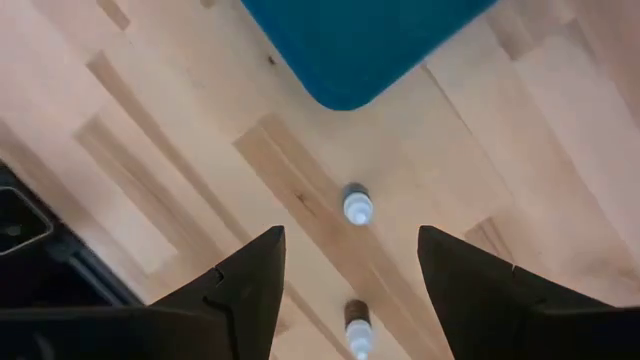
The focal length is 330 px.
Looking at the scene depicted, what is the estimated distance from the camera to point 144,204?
242 mm

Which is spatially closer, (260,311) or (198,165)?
(260,311)

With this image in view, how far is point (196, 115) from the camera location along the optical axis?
22.5 centimetres

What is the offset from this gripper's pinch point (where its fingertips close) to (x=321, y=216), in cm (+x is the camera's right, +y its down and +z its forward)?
(-1.0, 0.7, 12.9)

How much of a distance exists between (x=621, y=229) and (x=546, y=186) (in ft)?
0.226

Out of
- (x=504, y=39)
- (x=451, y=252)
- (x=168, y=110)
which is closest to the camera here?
(x=451, y=252)

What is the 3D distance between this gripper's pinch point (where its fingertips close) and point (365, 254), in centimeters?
14.0

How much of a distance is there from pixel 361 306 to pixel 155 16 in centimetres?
25.1

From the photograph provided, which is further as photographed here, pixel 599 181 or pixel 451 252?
pixel 599 181

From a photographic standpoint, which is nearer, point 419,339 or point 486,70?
point 486,70

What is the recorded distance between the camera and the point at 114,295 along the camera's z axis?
25.8cm

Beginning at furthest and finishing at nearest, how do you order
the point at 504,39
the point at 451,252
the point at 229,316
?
the point at 504,39 → the point at 451,252 → the point at 229,316

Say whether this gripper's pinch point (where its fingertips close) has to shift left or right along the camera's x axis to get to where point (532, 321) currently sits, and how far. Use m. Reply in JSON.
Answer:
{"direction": "right", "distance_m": 0.027}

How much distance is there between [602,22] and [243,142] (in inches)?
9.48

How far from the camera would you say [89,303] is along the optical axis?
259 millimetres

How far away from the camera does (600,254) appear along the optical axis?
0.241 m

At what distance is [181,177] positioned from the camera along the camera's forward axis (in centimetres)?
23.6

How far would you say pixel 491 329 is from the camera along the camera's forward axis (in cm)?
6.9

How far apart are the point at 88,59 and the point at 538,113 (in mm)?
305

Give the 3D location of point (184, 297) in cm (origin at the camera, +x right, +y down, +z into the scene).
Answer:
(-2.6, 2.2, 6.2)

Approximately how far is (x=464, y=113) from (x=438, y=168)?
0.040m

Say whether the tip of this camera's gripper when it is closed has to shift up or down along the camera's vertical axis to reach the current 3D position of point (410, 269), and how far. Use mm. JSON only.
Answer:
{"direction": "down", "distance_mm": 48}

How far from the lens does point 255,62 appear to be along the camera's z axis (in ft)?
0.701

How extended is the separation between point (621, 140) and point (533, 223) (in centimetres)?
7.7

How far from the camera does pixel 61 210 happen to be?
0.804 feet

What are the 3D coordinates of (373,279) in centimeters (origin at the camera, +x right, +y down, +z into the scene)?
(4.0, 7.5, 24.7)

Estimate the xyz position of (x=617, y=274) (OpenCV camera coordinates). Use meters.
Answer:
(0.226, 0.071, 0.245)
